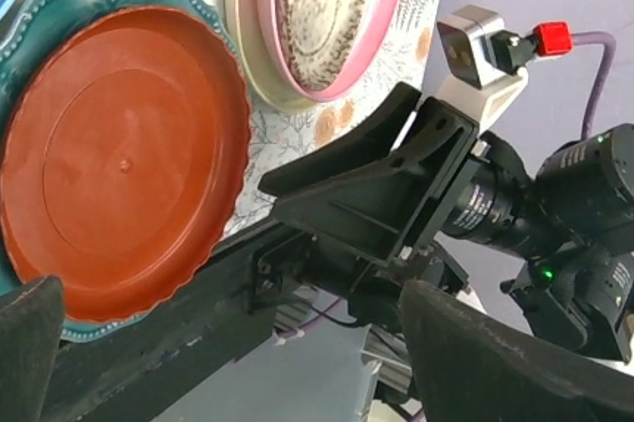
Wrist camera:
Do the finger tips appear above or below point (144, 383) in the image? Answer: above
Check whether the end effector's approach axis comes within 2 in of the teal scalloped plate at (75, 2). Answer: no
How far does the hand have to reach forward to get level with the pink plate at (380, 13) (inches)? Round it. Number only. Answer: 14
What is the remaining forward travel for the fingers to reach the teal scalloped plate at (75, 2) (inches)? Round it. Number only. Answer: 6
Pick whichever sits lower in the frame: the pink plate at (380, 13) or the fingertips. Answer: the fingertips
